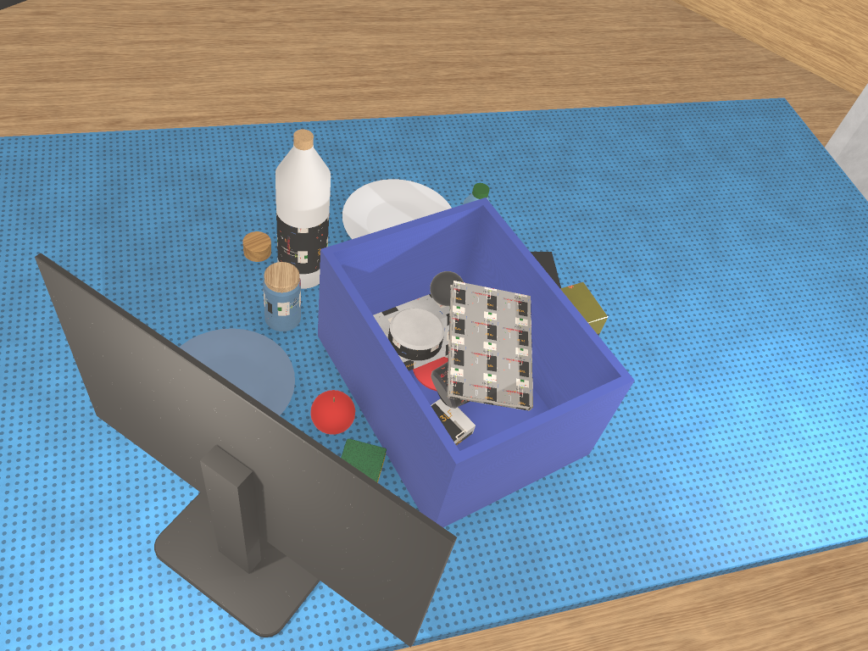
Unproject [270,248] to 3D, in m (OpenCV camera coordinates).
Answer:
(-0.300, -0.141, 1.439)

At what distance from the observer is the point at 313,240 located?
4.329 feet

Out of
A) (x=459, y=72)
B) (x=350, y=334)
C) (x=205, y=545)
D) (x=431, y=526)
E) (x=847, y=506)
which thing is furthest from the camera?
(x=459, y=72)

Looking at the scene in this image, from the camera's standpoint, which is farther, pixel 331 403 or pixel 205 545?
pixel 331 403

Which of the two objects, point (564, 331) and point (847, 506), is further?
point (847, 506)

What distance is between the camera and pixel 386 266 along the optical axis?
4.196 feet

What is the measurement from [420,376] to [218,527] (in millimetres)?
437

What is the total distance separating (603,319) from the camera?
1.290 metres

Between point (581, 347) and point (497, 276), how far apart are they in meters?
0.221

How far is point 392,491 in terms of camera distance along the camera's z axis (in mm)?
1195

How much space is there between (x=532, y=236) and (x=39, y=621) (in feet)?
3.499

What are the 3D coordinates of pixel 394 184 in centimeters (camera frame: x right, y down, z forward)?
(-8.0, -28.6, 158.8)

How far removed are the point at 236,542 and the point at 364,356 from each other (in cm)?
32.0

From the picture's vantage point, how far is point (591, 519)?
3.979 feet

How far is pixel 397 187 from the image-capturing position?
5.205 ft

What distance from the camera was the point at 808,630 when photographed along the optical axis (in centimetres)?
212.6

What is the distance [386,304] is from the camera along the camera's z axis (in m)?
1.365
